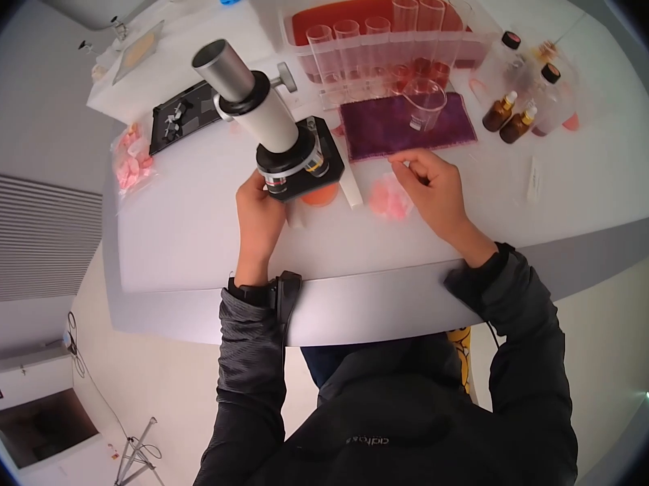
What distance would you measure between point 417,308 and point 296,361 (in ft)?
1.165

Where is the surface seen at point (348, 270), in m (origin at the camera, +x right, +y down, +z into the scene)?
(0.032, 0.037, 0.335)

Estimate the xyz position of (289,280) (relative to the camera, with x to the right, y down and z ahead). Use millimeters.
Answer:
(-45, 47, 312)

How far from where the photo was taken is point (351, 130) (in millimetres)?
345

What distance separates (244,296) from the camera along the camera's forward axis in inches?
11.36

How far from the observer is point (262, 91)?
0.137 meters

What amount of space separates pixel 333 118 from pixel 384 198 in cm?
15.3

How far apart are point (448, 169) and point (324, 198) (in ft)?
0.591

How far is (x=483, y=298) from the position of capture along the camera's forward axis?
270 mm

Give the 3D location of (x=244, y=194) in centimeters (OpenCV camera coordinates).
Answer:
(-9.3, -5.6, 27.7)

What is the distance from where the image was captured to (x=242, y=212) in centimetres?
28.2

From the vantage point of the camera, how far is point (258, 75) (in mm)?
137

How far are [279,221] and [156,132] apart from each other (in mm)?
409

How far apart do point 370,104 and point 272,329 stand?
0.360 metres

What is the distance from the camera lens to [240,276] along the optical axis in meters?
0.294

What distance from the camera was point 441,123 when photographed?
0.322 metres

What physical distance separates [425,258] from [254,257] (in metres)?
0.221

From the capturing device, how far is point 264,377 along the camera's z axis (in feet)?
1.021
